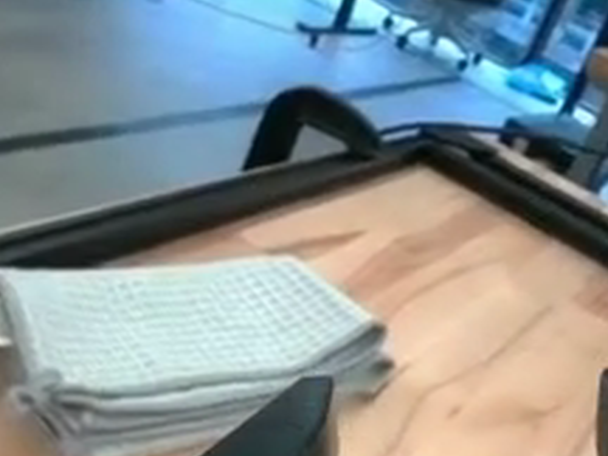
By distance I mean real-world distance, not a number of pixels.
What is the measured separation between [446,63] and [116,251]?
4418mm

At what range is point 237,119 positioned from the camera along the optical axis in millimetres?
3351

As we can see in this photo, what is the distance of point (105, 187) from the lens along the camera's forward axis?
250.0 cm

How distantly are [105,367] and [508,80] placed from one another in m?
4.39

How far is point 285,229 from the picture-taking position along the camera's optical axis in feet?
1.93

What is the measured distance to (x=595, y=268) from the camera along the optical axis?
2.391 ft

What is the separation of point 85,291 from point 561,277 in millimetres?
411

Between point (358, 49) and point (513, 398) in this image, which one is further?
point (358, 49)

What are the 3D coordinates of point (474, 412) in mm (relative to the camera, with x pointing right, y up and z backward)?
(90, -97, -470)

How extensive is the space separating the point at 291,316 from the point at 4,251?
0.439 feet

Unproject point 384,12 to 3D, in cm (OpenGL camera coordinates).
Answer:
(43.4, 113.7, -484.6)

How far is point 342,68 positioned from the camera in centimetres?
436.1

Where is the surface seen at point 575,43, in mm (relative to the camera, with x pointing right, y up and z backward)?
(1308, 884, -4306)

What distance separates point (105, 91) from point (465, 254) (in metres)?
2.62

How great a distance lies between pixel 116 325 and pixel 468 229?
1.235 feet

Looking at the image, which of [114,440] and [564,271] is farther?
[564,271]

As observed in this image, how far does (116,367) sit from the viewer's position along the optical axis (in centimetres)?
36.8

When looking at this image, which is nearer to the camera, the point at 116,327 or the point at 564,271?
the point at 116,327

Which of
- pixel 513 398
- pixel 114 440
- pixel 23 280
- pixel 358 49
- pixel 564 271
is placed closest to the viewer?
pixel 114 440

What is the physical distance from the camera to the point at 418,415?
0.45 metres

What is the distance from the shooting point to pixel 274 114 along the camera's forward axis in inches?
28.76

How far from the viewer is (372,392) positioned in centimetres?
45.4

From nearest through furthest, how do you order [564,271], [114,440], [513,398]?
[114,440] < [513,398] < [564,271]
